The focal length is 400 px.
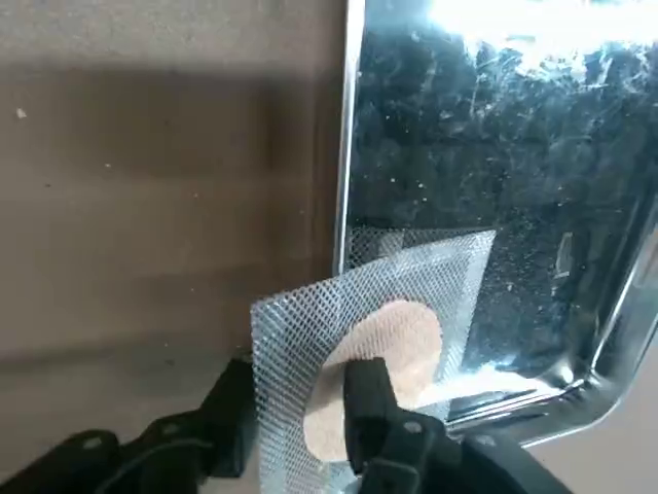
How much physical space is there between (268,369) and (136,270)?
2.35 inches

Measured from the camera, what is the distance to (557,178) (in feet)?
0.61

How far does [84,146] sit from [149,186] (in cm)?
2.1

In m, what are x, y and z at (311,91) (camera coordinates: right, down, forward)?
(-0.007, -0.055, 0.135)

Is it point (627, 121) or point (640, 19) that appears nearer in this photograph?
point (640, 19)

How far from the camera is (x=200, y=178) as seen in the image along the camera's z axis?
0.14 m

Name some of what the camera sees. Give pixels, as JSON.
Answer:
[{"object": "mesh square", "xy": [360, 293]}]

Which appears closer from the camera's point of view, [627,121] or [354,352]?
[354,352]

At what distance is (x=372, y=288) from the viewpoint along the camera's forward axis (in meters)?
0.15

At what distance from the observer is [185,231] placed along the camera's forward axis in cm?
14.1

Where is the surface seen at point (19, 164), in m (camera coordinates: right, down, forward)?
(-0.093, -0.026, 0.117)

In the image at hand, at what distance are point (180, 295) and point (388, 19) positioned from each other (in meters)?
0.12

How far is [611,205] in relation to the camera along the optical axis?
20.7 cm

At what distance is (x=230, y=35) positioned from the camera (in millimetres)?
121

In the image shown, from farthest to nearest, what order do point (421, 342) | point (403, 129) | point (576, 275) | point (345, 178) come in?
point (576, 275)
point (421, 342)
point (403, 129)
point (345, 178)

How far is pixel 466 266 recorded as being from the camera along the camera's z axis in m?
0.18

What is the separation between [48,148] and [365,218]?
0.11 metres

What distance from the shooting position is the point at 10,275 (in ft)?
0.42
